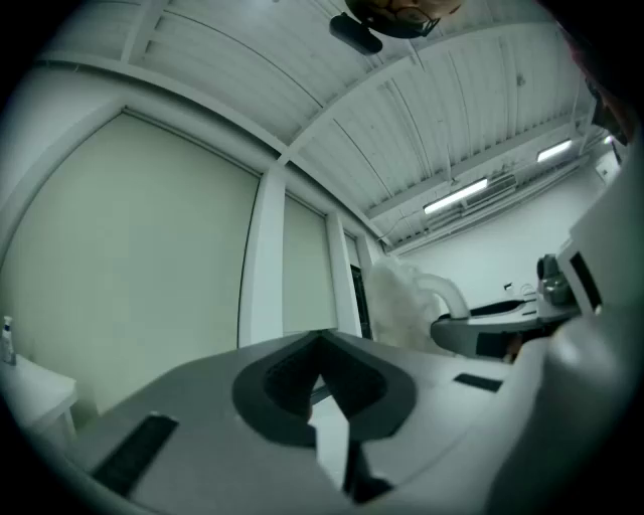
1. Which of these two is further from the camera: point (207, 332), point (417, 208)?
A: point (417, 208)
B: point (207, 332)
A
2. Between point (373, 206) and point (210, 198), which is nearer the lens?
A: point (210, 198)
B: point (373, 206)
A
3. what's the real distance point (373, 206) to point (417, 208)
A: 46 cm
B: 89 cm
B
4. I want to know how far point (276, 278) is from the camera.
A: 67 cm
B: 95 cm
B
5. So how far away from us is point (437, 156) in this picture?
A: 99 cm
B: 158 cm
B
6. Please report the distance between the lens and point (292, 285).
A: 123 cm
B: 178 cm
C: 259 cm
A
